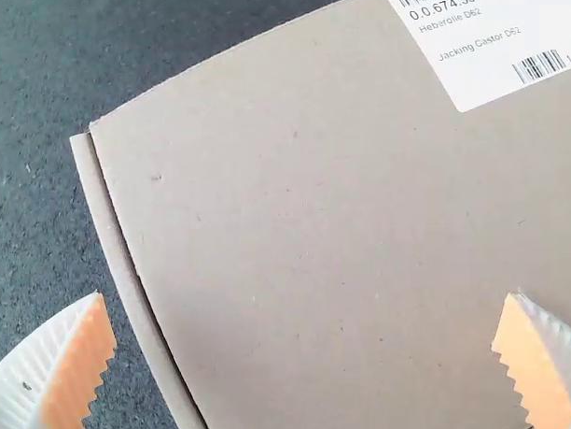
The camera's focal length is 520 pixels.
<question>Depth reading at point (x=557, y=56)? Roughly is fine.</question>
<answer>~5 inches</answer>
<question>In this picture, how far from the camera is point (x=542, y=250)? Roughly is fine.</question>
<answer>~4 inches</answer>
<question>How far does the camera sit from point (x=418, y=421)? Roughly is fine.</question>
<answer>~4 inches</answer>
